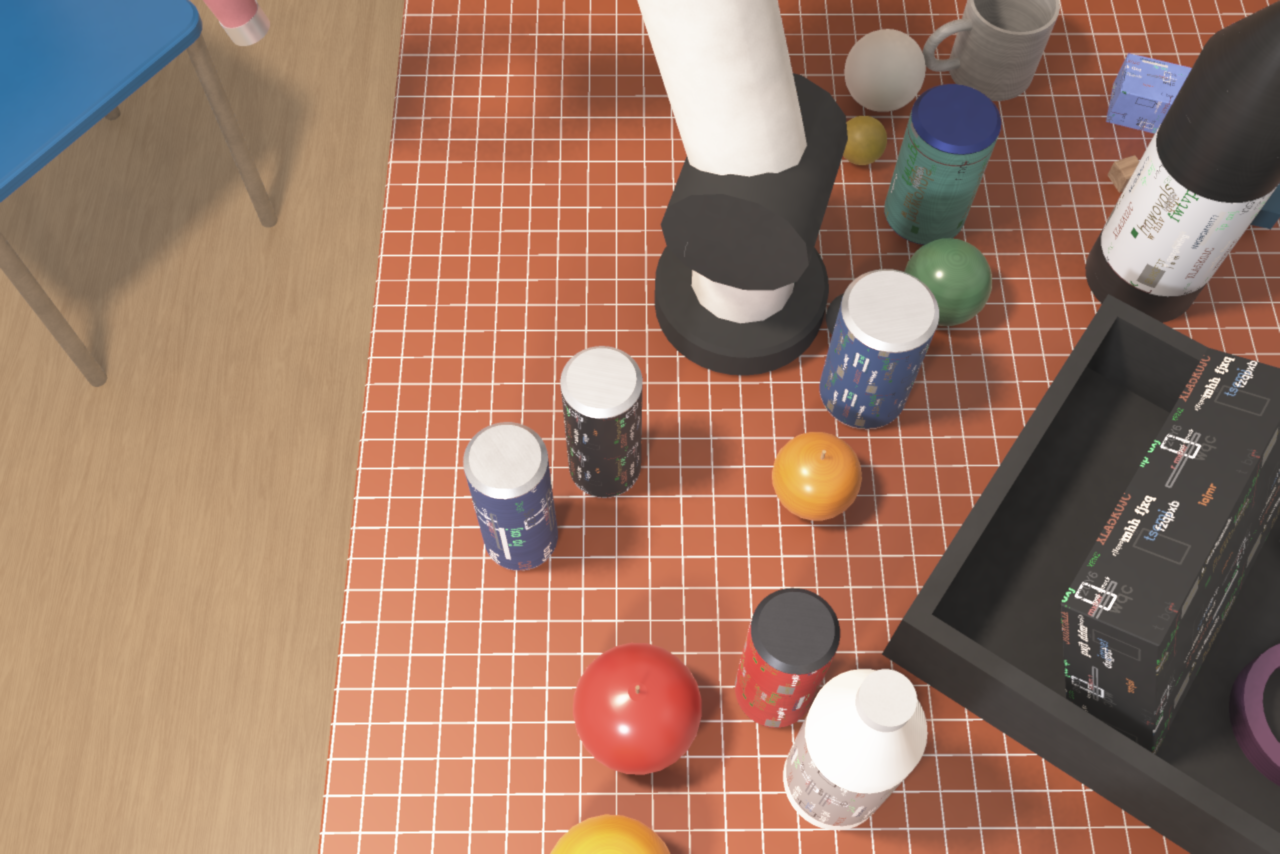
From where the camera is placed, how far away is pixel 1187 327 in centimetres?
100.3

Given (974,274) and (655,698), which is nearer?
(655,698)

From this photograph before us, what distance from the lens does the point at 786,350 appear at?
0.96 meters

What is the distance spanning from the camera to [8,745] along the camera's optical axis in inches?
68.86

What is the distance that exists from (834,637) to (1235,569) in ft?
0.95

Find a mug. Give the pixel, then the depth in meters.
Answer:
(994,48), 1.054 meters

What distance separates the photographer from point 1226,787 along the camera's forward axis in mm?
839

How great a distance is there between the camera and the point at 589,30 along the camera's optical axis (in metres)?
1.14

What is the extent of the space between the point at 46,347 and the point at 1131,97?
1.67 metres

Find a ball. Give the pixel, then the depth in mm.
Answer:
[953, 278], 947 mm

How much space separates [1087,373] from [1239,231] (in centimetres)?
14.7

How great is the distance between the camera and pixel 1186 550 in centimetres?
74.1

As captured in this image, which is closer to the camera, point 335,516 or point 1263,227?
point 1263,227

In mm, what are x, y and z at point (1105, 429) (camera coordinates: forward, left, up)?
(958, -348, -2)

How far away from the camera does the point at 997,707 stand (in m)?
0.83

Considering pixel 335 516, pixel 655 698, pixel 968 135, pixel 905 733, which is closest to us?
pixel 905 733

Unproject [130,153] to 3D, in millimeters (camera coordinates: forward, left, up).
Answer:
(2211, 878, 472)

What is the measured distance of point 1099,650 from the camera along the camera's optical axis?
29.80 inches

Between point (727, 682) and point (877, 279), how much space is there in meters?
0.29
